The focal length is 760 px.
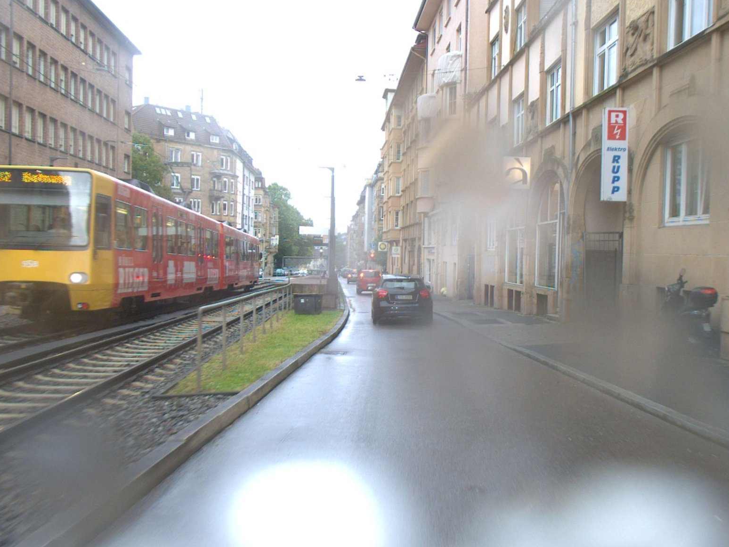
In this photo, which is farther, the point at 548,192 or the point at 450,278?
the point at 450,278

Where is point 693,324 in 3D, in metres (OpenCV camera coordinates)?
(5.54, 0.82, 12.53)

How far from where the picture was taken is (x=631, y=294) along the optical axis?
1584cm

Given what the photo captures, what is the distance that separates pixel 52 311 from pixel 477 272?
65.5 ft

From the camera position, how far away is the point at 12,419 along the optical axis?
825 cm

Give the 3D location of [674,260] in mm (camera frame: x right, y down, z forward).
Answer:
(5924, -230, 14240)

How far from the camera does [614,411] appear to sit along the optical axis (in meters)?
8.65

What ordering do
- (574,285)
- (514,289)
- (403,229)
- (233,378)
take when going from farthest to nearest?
(403,229) > (514,289) > (574,285) > (233,378)

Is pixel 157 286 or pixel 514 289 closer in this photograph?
pixel 157 286

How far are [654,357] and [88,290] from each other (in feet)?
39.0

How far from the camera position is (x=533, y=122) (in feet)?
80.9

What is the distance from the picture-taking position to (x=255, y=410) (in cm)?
845

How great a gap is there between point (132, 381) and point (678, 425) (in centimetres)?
690

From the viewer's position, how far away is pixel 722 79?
12.5 m

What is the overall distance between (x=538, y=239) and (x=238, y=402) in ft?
59.0

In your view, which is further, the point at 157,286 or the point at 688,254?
the point at 157,286

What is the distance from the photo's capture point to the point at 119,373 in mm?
11739

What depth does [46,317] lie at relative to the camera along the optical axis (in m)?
17.8

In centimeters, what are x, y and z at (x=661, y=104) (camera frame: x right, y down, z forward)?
(595, -322, 1490)

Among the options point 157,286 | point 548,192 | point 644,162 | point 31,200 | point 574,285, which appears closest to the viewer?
point 644,162

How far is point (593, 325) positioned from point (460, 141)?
2219 centimetres

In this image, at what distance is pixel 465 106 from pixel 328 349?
84.3 feet

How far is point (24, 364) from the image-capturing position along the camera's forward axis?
12.2m
